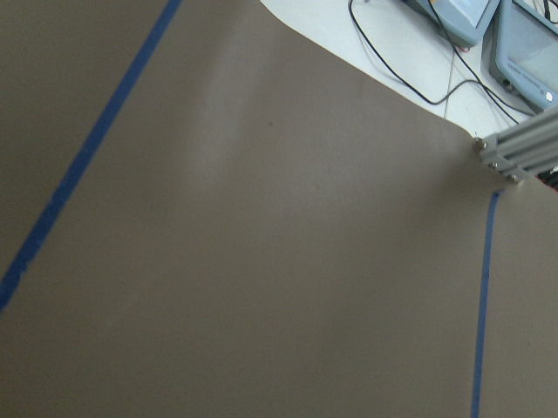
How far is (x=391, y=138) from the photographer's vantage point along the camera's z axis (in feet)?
1.386

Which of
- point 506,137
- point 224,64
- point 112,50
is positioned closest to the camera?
point 112,50

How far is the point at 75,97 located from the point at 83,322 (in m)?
0.161

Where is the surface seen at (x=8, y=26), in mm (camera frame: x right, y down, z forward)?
(-195, -133, 289)

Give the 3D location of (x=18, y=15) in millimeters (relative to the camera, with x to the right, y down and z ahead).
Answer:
(-191, -144, 294)

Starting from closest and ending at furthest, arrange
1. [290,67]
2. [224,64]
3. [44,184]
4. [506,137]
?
1. [44,184]
2. [224,64]
3. [290,67]
4. [506,137]

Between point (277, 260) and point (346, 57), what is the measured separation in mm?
371

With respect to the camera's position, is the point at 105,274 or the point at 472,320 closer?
the point at 105,274

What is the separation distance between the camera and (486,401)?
1.252 feet

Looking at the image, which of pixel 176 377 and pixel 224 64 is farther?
pixel 224 64

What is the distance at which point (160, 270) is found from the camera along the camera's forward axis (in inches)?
11.37

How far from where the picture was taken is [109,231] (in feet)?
0.924

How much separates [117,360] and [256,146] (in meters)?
0.196

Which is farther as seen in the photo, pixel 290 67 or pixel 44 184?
pixel 290 67

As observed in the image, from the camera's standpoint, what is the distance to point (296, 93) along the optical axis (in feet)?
1.264

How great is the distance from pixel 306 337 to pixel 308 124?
0.629ft

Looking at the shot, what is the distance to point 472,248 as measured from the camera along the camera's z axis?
1.406 ft

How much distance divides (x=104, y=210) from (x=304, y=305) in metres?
0.169

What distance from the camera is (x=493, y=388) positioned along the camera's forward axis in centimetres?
39.0

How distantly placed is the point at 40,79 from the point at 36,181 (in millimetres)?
77

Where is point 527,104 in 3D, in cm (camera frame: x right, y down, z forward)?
(44.8, -19.3, 72.9)

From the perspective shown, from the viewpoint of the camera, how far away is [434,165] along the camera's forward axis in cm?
43.9

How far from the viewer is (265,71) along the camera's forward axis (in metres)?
0.377
